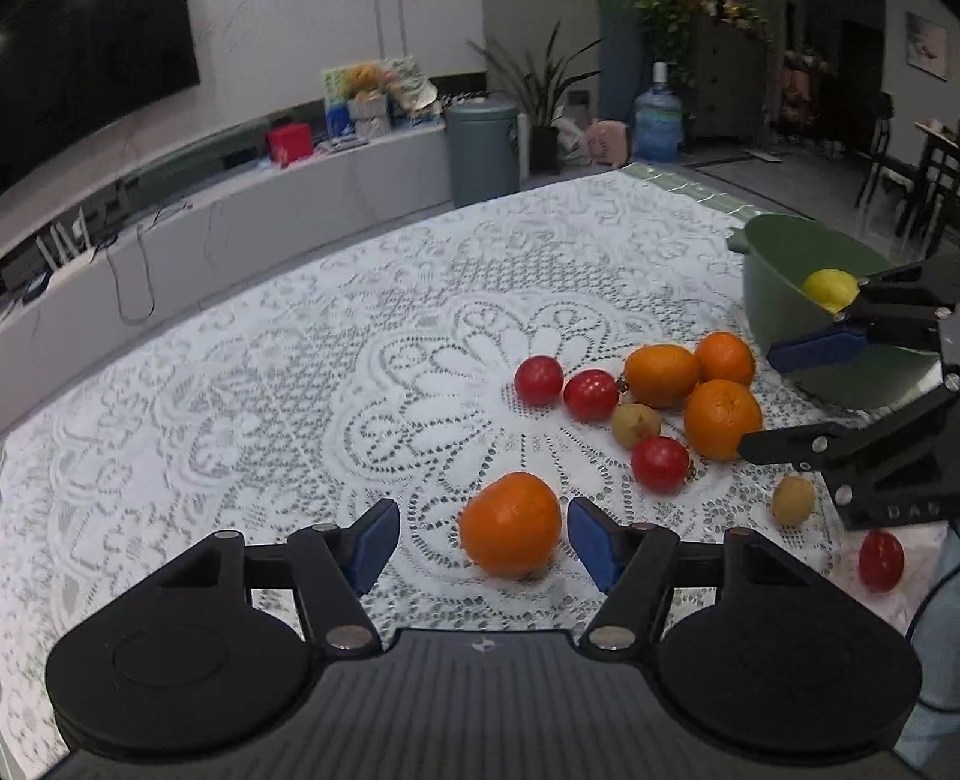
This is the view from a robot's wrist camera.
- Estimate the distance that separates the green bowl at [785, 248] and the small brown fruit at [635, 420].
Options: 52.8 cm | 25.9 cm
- 25.9 cm
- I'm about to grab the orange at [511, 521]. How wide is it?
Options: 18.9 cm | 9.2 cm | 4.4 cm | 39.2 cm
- 4.4 cm
